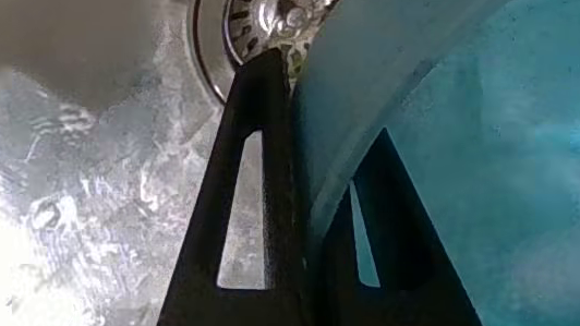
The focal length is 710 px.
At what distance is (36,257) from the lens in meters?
0.337

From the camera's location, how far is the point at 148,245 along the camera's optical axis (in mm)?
354

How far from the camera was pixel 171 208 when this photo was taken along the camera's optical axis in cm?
35.6

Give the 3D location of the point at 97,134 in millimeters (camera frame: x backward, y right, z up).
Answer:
(-341, -95, 14)

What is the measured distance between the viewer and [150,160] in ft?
1.151

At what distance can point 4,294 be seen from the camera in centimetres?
33.5

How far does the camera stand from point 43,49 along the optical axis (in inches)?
12.85

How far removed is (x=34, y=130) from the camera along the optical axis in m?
0.329

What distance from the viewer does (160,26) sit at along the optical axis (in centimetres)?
34.5

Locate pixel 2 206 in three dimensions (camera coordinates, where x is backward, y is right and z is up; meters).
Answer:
(-0.329, -0.137, -0.021)

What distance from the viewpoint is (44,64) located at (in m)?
0.327
